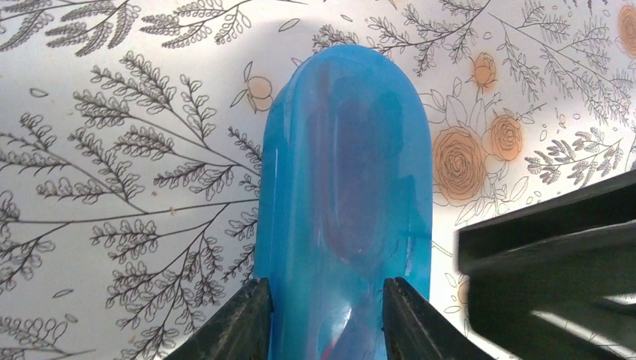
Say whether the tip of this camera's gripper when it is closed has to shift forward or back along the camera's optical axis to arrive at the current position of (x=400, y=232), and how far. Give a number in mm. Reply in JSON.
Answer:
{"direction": "forward", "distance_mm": 18}

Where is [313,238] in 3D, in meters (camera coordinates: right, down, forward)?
(-0.002, 0.018, 0.098)

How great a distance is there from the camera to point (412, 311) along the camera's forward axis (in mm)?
69

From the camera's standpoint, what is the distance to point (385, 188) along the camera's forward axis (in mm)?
112

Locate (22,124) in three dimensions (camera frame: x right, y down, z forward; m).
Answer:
(-0.088, -0.016, 0.095)

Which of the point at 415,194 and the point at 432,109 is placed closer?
the point at 415,194

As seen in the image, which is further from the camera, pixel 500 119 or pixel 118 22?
pixel 500 119

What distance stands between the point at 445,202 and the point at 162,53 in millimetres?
139

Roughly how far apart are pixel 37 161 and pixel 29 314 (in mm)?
45

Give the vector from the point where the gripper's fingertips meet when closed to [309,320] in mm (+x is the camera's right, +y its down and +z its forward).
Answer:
(-5, 7, 0)

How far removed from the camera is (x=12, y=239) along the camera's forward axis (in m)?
0.093

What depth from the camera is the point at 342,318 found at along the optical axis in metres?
0.102

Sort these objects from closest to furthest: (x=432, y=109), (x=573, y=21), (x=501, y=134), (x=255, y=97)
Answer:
1. (x=255, y=97)
2. (x=432, y=109)
3. (x=501, y=134)
4. (x=573, y=21)

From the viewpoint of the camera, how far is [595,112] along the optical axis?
222 mm

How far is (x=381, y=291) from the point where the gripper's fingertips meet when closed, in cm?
2.4

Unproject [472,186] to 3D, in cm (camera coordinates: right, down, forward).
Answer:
(8.1, 0.4, 17.0)

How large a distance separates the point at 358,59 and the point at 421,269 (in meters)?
0.076

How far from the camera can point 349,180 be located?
106 mm

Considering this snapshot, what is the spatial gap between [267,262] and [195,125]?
55 millimetres

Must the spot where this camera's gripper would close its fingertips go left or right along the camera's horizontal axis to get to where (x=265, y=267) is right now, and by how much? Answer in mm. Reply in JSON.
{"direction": "left", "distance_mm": 19}

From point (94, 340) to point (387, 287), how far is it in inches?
3.60

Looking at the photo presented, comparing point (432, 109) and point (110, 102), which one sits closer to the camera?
point (110, 102)

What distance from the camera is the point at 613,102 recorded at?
232 mm

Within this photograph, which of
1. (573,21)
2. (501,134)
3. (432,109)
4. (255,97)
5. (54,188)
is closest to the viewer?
(54,188)

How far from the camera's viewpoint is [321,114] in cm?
10.0

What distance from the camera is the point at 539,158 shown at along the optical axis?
0.639 ft

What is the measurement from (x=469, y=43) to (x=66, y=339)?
0.699 feet
